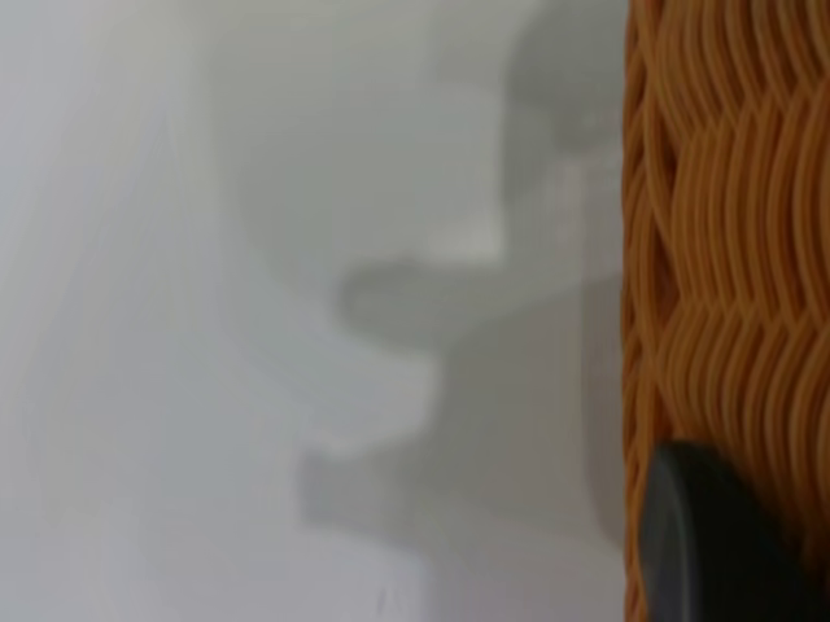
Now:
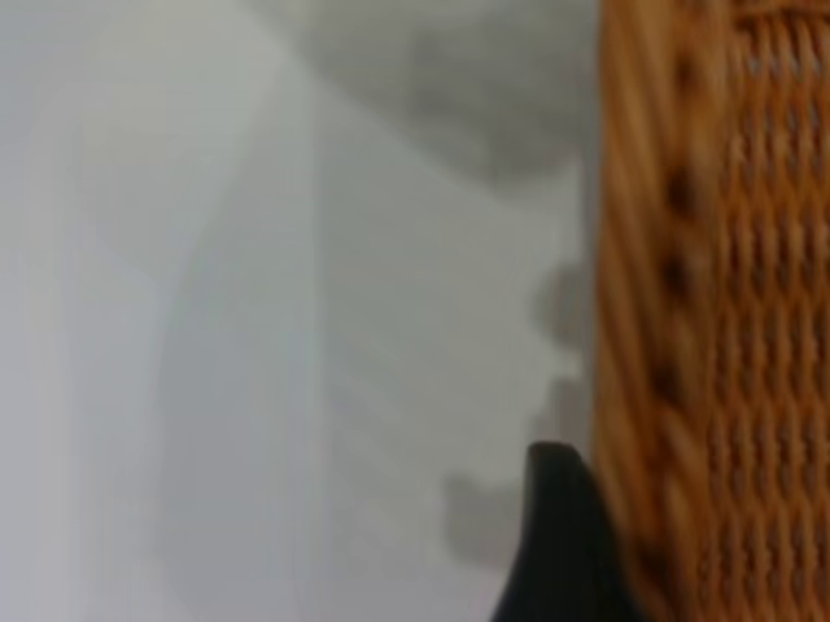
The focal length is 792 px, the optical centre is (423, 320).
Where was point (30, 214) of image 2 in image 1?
out of view
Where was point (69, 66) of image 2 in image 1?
out of view
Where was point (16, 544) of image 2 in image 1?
[17, 70]
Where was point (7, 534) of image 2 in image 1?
[10, 57]
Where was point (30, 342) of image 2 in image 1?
out of view
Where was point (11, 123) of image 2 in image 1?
out of view
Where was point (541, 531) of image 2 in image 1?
on the gripper
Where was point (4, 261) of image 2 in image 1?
out of view
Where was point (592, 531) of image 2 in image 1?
on the gripper
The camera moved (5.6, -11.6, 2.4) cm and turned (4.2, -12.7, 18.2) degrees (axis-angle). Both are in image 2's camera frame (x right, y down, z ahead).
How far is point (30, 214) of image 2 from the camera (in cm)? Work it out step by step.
In image 1: out of view, so can't triangulate
Depth: about 31.1 cm
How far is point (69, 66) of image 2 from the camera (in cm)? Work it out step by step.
In image 1: out of view, so can't triangulate
Depth: about 30.5 cm
